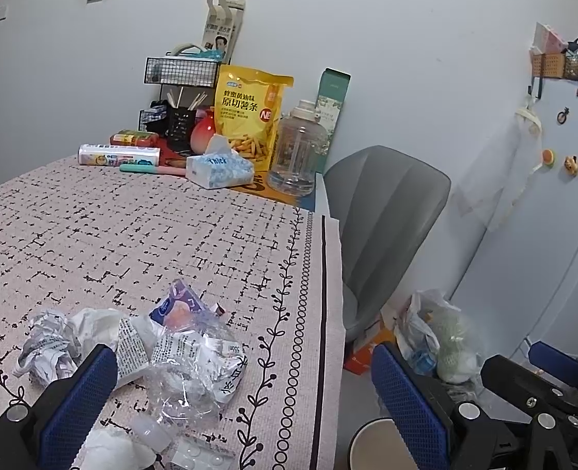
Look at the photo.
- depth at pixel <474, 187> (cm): 106.0
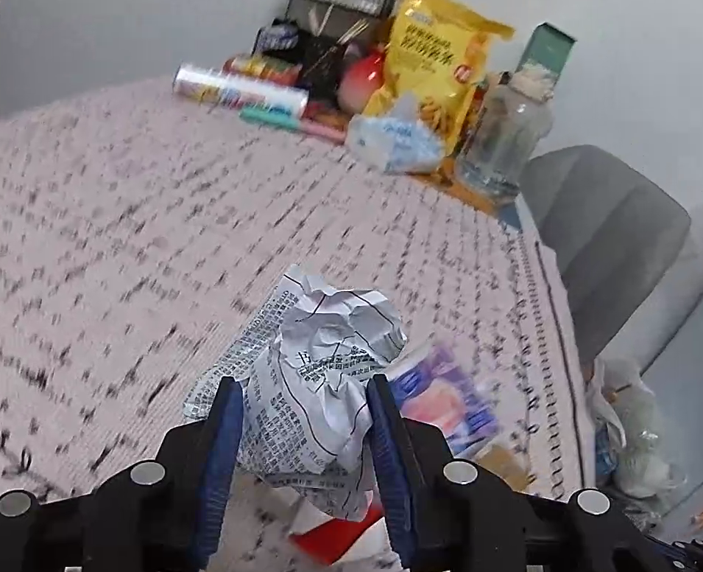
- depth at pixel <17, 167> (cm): 32.4
